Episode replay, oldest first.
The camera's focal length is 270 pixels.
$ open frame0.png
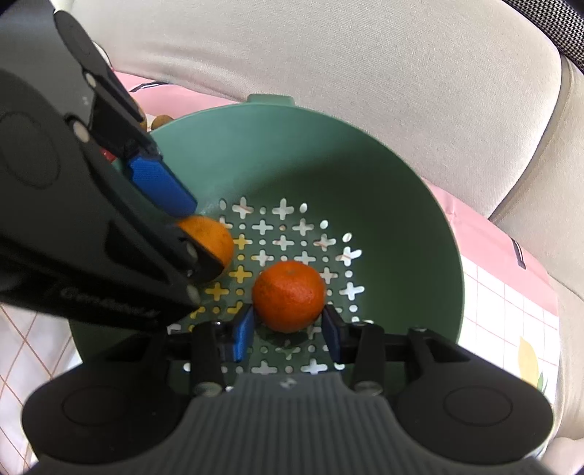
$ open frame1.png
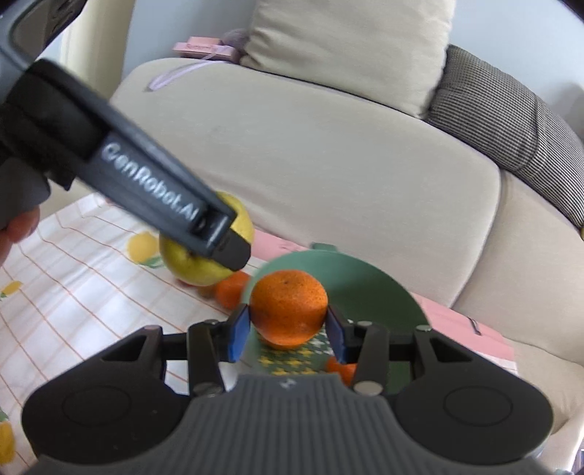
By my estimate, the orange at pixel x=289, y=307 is 0.13m from the camera.
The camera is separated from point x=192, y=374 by 0.06m.
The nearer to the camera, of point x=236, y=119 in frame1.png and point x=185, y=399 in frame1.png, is point x=185, y=399 in frame1.png.
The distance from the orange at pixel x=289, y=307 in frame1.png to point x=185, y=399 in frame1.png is 0.08m.
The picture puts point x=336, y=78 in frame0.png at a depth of 0.28m.
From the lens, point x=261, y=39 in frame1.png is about 0.46m away.
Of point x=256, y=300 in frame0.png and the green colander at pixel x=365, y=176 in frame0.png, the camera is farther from the green colander at pixel x=365, y=176 in frame0.png.
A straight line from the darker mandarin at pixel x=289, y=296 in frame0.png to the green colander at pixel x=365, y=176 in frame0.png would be 0.10m long.
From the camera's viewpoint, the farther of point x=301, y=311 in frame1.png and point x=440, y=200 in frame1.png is point x=440, y=200 in frame1.png.
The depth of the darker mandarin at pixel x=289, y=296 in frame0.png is 0.13m.
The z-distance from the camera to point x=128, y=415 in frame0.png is 0.04m.
